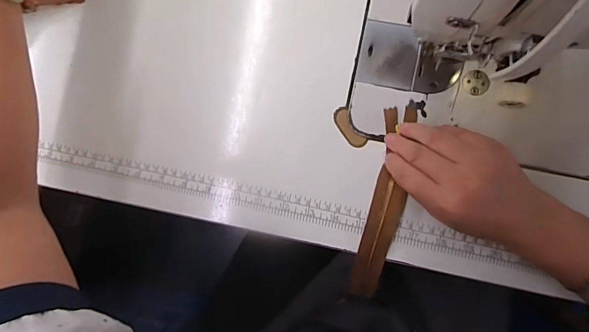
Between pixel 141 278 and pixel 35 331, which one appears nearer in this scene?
pixel 35 331

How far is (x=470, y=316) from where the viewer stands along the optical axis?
20.09 inches

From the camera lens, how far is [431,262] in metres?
0.351

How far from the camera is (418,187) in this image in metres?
0.303

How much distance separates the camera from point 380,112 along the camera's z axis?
366 mm

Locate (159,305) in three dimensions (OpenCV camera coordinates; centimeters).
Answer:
(-32.4, 33.4, 89.6)

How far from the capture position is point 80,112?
39.5 centimetres

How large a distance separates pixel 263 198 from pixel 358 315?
8.10 inches

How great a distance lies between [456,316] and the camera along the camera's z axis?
0.506m

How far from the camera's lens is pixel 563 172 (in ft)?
1.144

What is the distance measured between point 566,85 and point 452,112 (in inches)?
4.17

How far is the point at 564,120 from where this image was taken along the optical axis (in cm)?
34.7

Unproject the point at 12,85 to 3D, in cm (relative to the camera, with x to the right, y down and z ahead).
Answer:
(-21.2, -6.0, 28.0)

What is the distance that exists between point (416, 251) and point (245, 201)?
17.2 centimetres

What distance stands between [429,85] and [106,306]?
845 millimetres

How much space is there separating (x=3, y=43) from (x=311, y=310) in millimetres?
394

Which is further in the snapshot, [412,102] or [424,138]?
[412,102]

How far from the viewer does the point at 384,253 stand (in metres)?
0.354

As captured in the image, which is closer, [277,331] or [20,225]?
[20,225]

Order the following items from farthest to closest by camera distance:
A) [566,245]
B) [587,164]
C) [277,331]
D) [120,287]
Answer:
[120,287], [277,331], [587,164], [566,245]

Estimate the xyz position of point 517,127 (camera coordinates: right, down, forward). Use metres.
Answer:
(0.208, -0.036, 0.349)

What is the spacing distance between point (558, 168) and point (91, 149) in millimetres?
461

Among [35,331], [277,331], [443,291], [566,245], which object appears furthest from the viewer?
[443,291]
